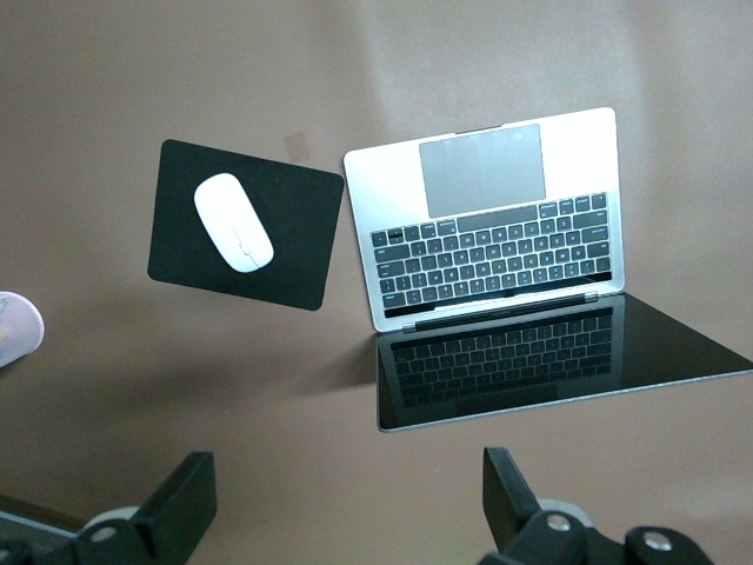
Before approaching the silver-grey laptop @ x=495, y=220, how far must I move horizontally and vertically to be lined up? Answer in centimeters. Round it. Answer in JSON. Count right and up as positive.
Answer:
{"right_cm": 14, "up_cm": 11}
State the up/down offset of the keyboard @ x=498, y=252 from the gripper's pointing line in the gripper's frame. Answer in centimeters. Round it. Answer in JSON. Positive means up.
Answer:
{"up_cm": 7}
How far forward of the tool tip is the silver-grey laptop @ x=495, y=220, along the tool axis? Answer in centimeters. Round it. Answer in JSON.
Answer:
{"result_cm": 37}
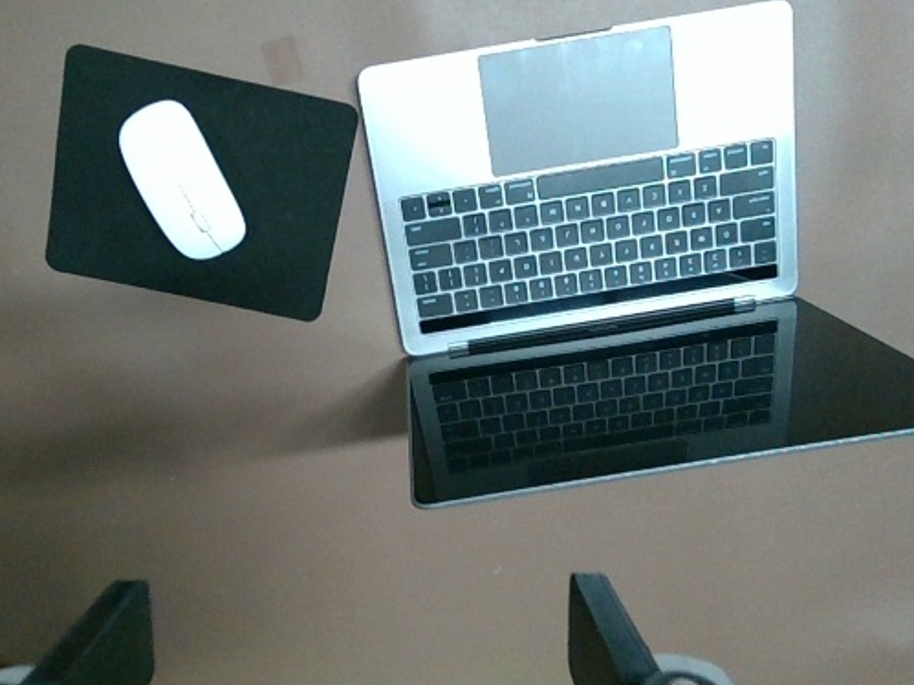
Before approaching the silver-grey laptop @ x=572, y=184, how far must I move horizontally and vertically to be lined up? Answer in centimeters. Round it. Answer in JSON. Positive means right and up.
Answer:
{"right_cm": 13, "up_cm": 13}
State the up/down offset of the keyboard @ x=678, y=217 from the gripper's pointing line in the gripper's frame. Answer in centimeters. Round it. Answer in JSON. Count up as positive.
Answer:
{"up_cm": 11}
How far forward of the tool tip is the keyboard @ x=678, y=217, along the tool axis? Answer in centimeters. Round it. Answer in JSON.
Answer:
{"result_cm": 36}
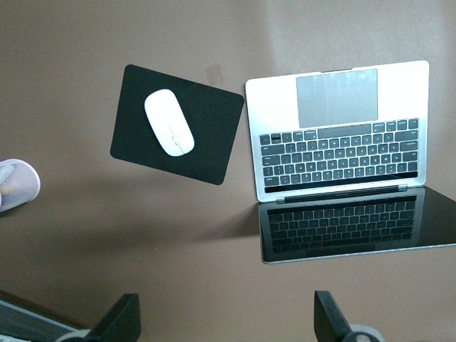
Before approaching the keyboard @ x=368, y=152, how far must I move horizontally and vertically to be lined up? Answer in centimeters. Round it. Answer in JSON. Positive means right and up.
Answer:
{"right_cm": 22, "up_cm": 9}
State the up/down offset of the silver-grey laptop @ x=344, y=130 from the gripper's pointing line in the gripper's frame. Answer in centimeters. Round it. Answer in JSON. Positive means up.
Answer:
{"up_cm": 13}
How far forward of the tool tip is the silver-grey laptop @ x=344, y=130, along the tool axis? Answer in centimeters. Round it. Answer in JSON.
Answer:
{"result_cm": 35}
